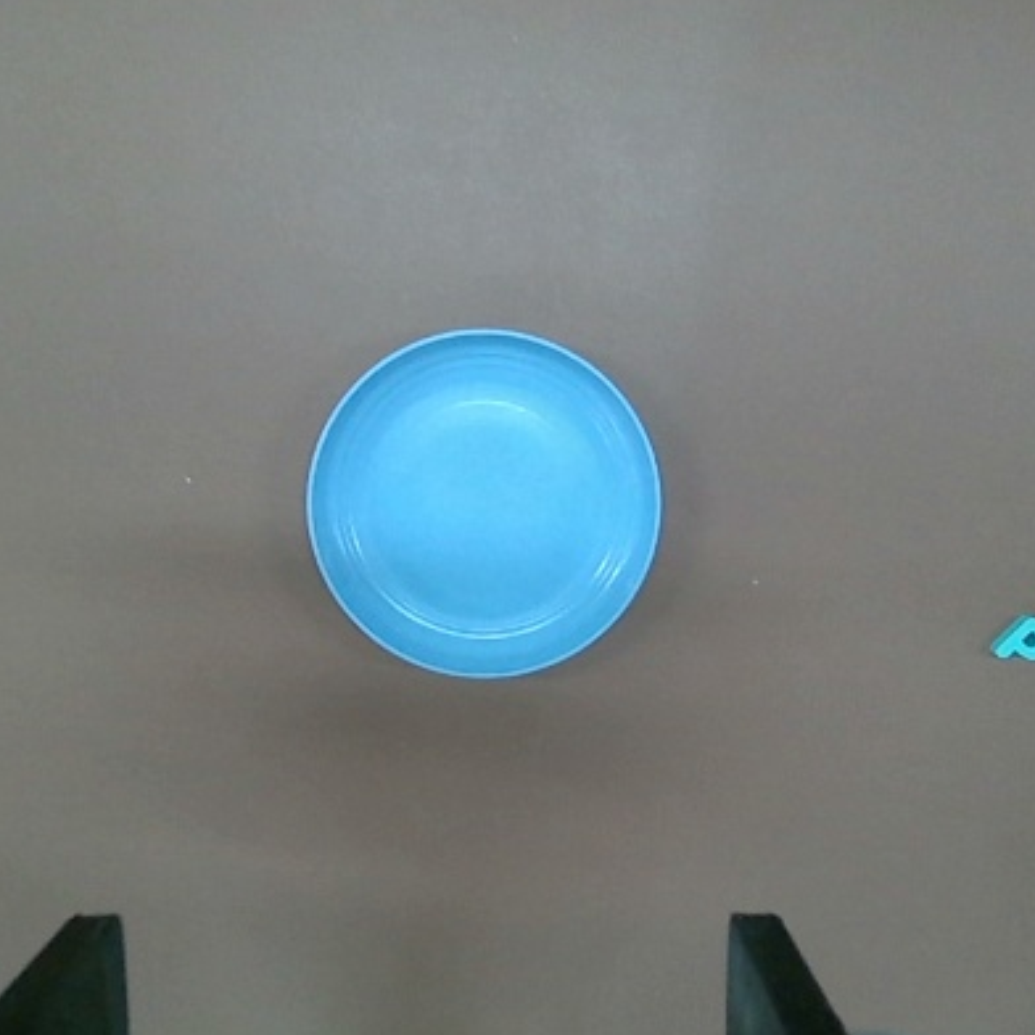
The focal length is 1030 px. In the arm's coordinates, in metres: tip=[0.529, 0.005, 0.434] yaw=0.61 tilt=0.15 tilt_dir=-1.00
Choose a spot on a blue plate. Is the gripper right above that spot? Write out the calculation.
Blue plate: at (481, 471)
Going straight down, the gripper lands at: (480, 481)
Error right in the picture: about 0.000 m
Error up in the picture: about 0.006 m
Picture right, in the arm's axes = (cos(yaw), sin(yaw)) = (cos(0.61), sin(0.61)) = (0.820, 0.573)
Picture up, in the arm's axes = (-sin(yaw), cos(yaw)) = (-0.573, 0.820)
Move = error right * picture right + error up * picture up = 0.000 * (0.820, 0.573) + 0.006 * (-0.573, 0.820) = (-0.003, 0.005) m
Goal = tip + move = (0.529, 0.005) + (-0.003, 0.005) = (0.526, 0.010) m
Length of the move = sqrt((-0.003)^2 + 0.005^2) = 0.006 m
Lined up (within 0.02 m)? 0.006 < 0.02, so yes
